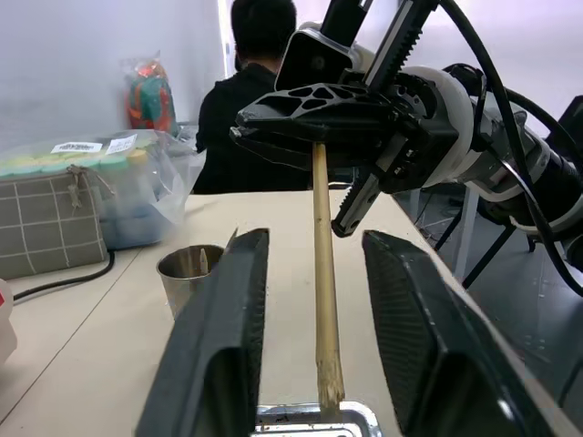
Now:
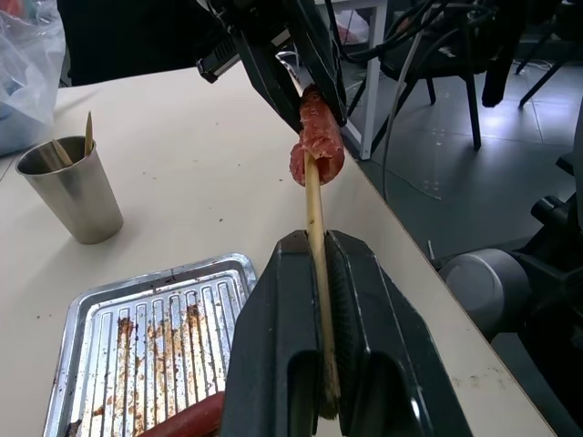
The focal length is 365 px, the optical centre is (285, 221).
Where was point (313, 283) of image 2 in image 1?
on the gripper
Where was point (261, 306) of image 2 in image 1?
on the gripper
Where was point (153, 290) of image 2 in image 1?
[261, 427]
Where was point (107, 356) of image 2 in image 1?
out of view
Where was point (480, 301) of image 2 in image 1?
out of view
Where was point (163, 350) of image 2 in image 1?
out of view
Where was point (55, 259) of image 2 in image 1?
[159, 364]
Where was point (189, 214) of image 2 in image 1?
[301, 340]
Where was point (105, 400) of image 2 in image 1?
out of view
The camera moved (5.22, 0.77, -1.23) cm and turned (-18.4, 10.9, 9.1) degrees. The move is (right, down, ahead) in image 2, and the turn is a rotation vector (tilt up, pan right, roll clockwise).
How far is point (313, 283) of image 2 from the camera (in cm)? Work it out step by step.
In image 1: it moves with the camera, so can't triangulate
Depth ≈ 7.0 cm
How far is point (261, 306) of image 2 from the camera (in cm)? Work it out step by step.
In image 1: it moves with the camera, so can't triangulate
Depth ≈ 6.8 cm
